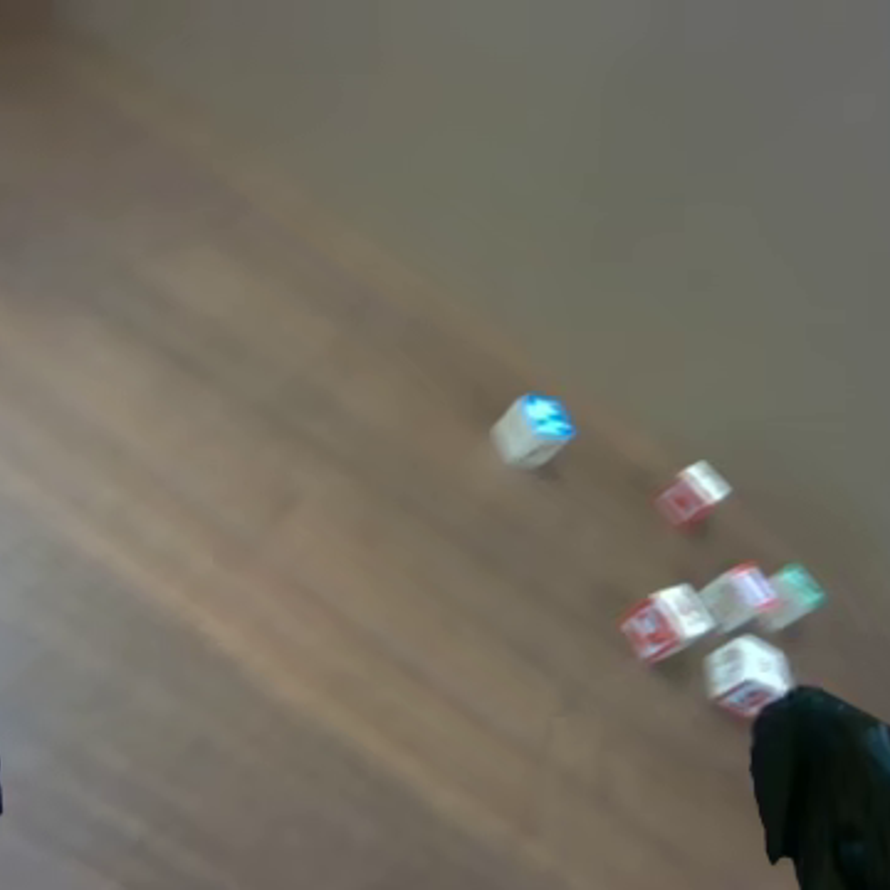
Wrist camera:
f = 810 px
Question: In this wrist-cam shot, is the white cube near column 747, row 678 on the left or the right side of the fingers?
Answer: right

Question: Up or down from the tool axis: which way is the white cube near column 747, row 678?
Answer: down

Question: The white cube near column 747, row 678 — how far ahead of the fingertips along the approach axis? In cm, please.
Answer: 27.2

